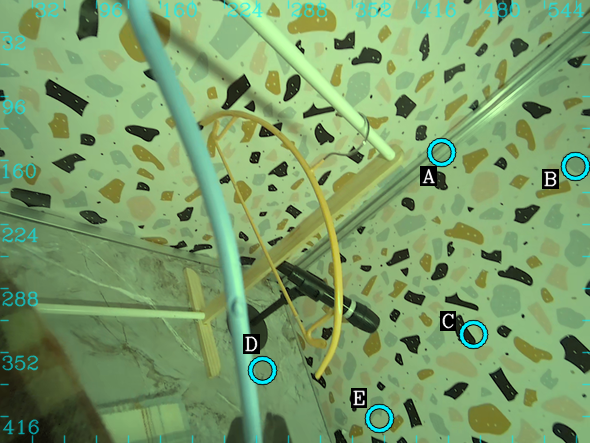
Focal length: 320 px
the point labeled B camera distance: 648 mm
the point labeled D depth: 651 mm
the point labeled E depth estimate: 709 mm
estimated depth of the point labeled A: 783 mm
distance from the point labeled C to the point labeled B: 340 mm
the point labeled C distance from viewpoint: 665 mm
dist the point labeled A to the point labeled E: 584 mm
